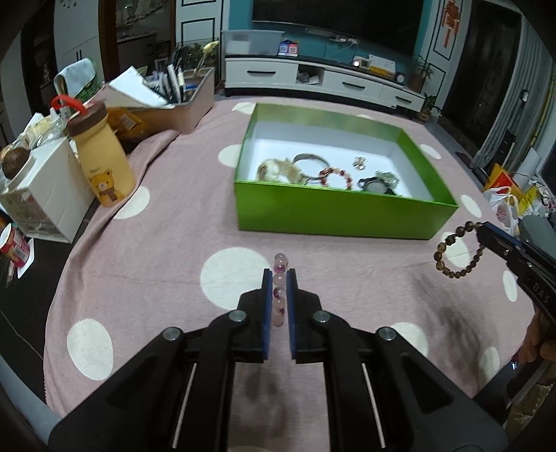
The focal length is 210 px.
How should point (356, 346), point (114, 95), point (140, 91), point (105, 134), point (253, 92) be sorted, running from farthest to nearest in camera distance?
point (253, 92)
point (140, 91)
point (114, 95)
point (105, 134)
point (356, 346)

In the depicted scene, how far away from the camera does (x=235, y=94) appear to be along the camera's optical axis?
5.335 ft

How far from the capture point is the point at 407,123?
1.809ft

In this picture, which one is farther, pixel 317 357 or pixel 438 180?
pixel 438 180

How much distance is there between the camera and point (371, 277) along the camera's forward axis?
21.7cm

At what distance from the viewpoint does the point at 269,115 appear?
32.7 cm

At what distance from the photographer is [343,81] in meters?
1.552

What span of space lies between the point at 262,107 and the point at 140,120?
222 mm

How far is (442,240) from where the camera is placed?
261 mm

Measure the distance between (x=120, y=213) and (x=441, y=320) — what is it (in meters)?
0.439

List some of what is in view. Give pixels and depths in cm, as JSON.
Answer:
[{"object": "bear-printed bottle", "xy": [103, 160], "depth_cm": 19.6}, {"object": "pink polka-dot cloth", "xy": [156, 216], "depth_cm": 24.1}]

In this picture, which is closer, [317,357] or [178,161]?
[317,357]

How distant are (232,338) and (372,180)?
0.275 meters

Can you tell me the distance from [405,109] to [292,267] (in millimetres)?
2492

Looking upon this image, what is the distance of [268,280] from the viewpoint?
10.9 centimetres

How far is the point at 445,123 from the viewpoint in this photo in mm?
1990

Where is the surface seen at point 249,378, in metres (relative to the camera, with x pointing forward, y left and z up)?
(0.144, 0.024, -0.134)

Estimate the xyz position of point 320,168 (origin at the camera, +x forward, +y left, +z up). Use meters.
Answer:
(0.325, -0.067, 0.081)
